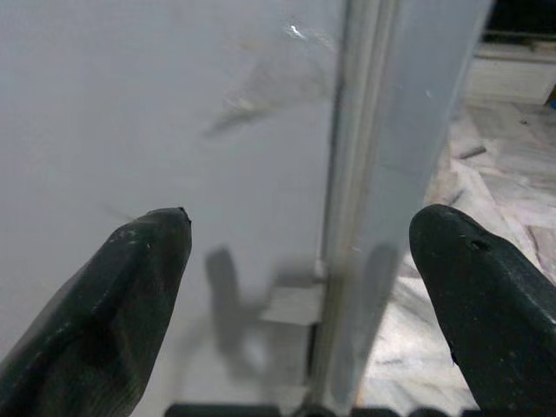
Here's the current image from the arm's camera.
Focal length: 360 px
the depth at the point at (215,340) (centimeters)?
24.5 centimeters.
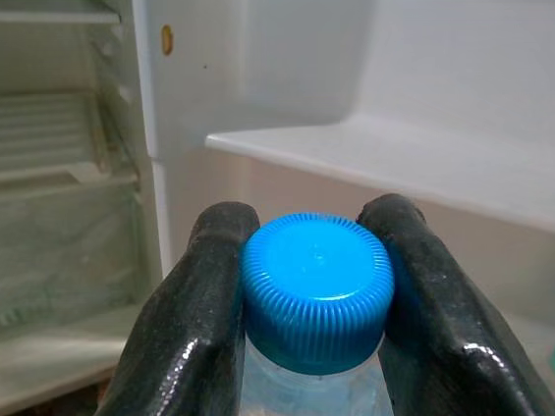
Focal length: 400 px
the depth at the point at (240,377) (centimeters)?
7.2 centimeters.
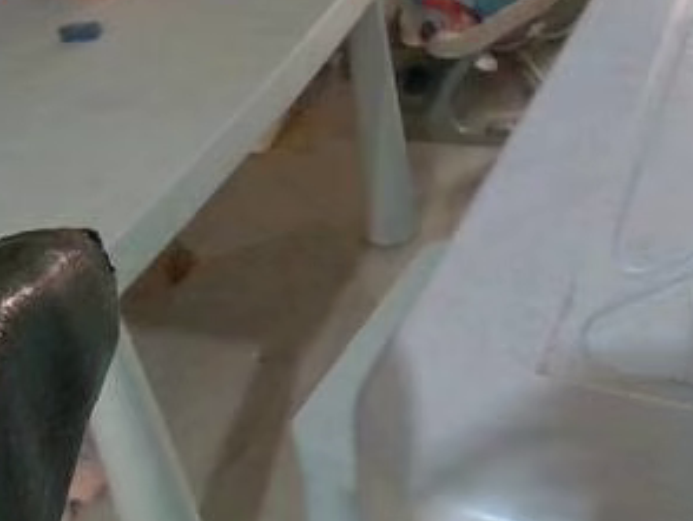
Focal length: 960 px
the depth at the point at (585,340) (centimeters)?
17.3 centimeters.
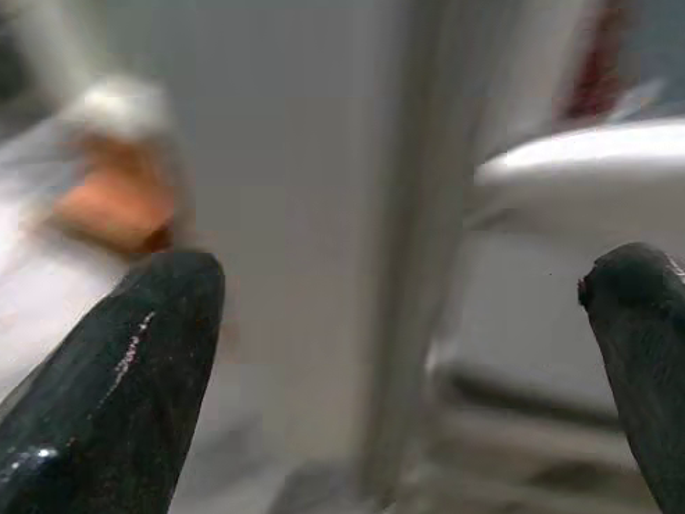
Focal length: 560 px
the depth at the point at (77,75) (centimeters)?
91.9 centimeters.
